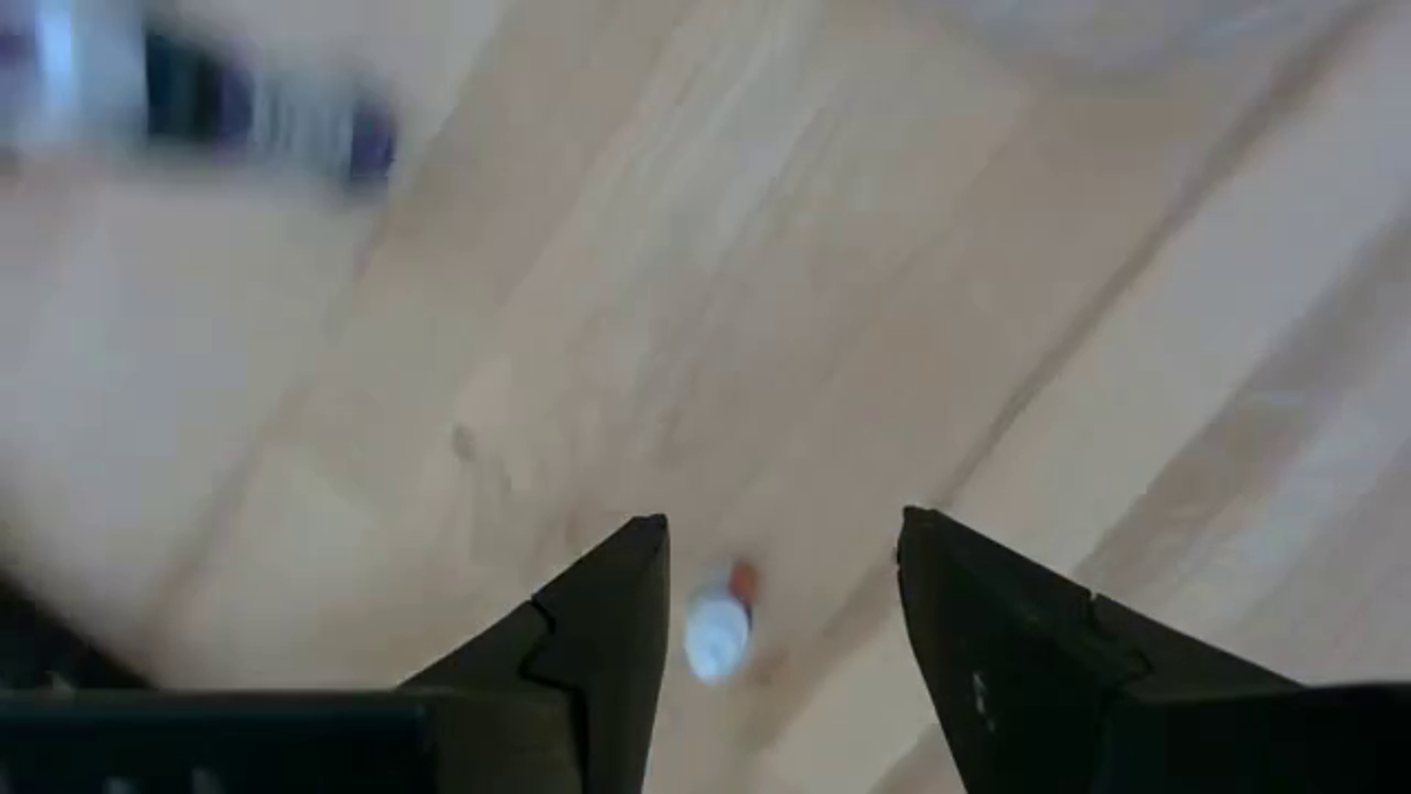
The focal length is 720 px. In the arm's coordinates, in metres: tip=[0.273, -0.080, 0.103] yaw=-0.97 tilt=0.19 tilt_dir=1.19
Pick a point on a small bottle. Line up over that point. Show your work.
Small bottle: pixel (120, 87)
Where the gripper would land: (785, 399)
Error right in the picture ~ -0.127 m
Error up in the picture ~ 0.074 m
Picture right, in the arm's axes = (cos(yaw), sin(yaw)) = (cos(-0.97), sin(-0.97)) = (0.565, -0.825)
Picture up, in the arm's axes = (-sin(yaw), cos(yaw)) = (0.825, 0.565)
Move = error right * picture right + error up * picture up = -0.127 * (0.565, -0.825) + 0.074 * (0.825, 0.565) = (-0.011, 0.147) m
Goal = tip + move = (0.273, -0.080) + (-0.011, 0.147) = (0.262, 0.067) m
Distance to move = sqrt((-0.011)**2 + 0.147**2) = 0.147 m
Lined up already (within 0.02 m)? 0.147 >= 0.02, so no
